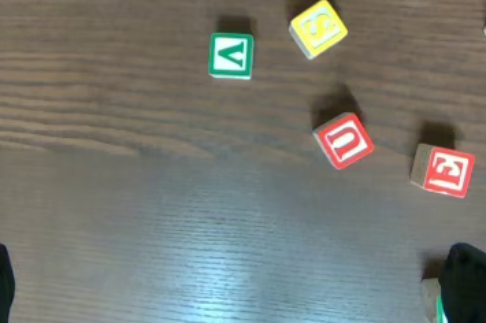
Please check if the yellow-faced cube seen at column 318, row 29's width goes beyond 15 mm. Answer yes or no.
yes
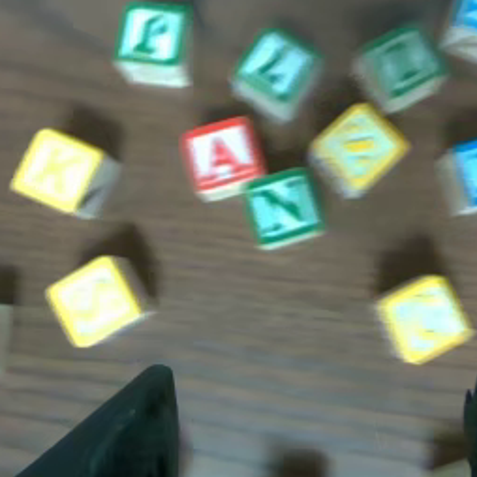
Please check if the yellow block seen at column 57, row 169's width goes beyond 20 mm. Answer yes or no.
yes
